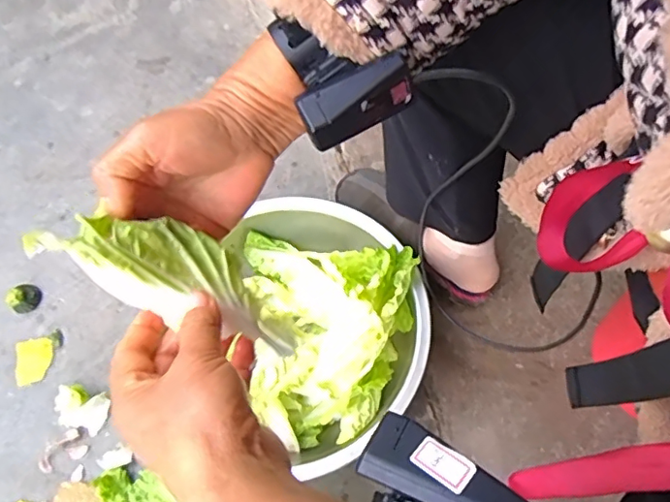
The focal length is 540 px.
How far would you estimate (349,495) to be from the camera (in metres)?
0.647

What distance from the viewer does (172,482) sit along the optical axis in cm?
23.1

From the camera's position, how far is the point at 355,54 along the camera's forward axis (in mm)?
325

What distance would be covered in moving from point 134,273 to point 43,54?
0.901 metres

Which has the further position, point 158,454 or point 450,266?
point 450,266

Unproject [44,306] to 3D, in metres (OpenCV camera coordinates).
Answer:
(-0.405, 0.080, 0.801)

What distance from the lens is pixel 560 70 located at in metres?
0.398

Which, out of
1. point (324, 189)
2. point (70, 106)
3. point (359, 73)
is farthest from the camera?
point (70, 106)

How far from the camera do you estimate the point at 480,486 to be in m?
0.200

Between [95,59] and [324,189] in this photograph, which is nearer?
[324,189]

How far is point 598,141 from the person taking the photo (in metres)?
0.380

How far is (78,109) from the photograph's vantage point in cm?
95.0

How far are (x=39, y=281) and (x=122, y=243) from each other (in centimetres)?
58.2

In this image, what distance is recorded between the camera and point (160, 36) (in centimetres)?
102.9

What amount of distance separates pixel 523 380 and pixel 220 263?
1.578 feet

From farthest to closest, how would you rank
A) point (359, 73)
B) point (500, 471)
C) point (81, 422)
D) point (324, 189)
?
point (324, 189), point (81, 422), point (500, 471), point (359, 73)

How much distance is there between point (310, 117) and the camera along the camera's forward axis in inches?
12.50

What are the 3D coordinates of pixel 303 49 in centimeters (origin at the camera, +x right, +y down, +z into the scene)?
(-1.7, -11.9, 33.1)

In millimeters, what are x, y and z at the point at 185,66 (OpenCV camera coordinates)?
(-253, -317, 984)

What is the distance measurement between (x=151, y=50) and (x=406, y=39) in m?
0.809

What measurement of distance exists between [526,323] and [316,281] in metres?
0.283

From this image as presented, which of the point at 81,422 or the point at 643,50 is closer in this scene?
the point at 643,50

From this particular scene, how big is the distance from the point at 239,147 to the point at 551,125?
0.237 m
